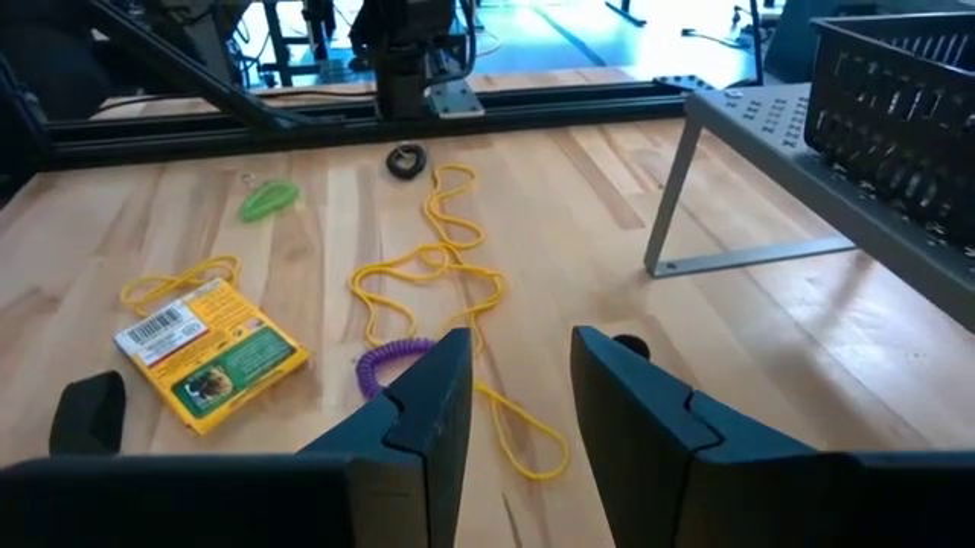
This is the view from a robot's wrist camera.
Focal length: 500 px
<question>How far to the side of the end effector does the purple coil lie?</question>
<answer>Roughly 2.3 in to the left.</answer>
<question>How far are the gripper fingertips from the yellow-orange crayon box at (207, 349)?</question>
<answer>Looks like 10.2 in.</answer>
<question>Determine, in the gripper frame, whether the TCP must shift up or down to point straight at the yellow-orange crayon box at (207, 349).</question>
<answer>Shift down.</answer>
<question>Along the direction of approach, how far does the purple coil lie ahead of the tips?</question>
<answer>About 6.9 in along the axis.</answer>
